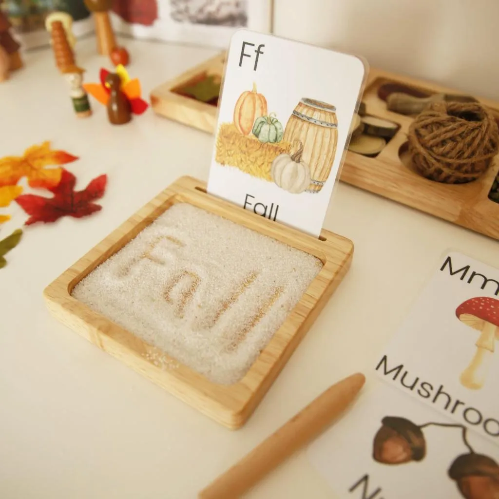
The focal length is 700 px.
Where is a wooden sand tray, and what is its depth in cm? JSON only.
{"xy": [183, 376], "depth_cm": 41.8}
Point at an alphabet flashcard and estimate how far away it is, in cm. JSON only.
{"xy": [284, 126], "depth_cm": 47.6}
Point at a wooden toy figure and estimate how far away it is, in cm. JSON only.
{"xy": [118, 95], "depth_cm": 61.2}
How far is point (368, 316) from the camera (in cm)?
46.8
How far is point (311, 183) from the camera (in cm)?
47.8
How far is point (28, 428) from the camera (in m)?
0.420
